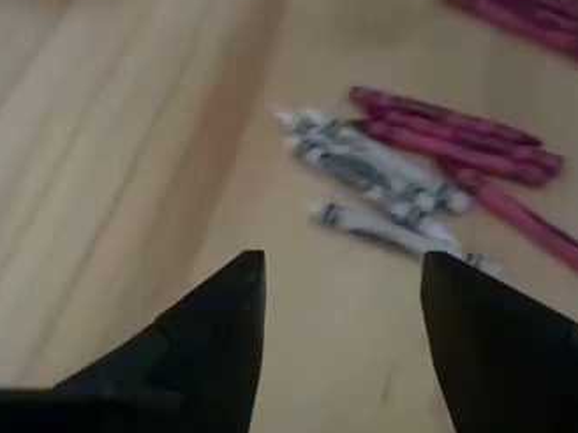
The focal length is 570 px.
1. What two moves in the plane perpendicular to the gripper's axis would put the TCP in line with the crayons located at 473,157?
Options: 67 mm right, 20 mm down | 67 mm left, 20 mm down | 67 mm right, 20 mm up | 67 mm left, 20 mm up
67 mm right, 20 mm down
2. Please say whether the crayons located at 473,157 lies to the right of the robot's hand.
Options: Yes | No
Yes
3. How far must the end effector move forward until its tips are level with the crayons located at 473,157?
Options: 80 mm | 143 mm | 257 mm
143 mm
